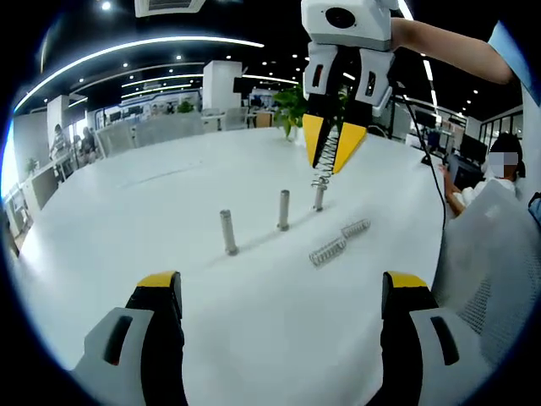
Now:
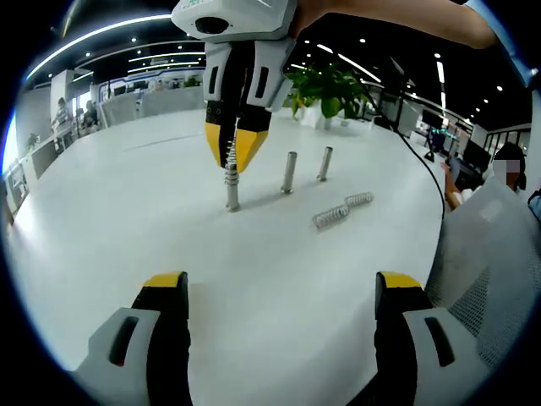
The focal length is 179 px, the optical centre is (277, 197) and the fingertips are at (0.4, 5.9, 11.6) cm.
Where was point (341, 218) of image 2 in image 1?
[338, 251]
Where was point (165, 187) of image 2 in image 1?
[166, 229]
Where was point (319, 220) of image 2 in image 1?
[316, 258]
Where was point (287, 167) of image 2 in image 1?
[281, 205]
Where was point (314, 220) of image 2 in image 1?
[311, 259]
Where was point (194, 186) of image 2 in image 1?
[194, 228]
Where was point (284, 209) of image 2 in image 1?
[282, 247]
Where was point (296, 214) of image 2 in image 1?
[293, 251]
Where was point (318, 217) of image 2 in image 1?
[314, 256]
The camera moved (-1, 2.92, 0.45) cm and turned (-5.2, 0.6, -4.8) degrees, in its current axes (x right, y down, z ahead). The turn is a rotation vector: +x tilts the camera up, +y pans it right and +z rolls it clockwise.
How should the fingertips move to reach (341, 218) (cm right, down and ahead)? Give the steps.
Same point in image 1: (338, 251)
Lens distortion: too large to triangulate
Depth by eye ≈ 22.2 cm
Right of the camera ≈ 8.3 cm
Down from the camera ≈ 2.7 cm
From the fingertips = (right, down, depth) - fingertips = (8.3, 2.7, 22.2) - (0.4, 5.9, 11.6) = (7.9, -3.2, 10.6) cm
Between the fingers? no
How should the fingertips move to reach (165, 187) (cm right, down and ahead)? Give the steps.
Same point in image 1: (166, 229)
Lens distortion: too large to triangulate
Depth by eye ≈ 23.6 cm
Right of the camera ≈ -17.2 cm
Down from the camera ≈ -1.6 cm
From the fingertips = (right, down, depth) - fingertips = (-17.2, -1.6, 23.6) - (0.4, 5.9, 11.6) = (-17.6, -7.5, 12.0) cm
Between the fingers? no
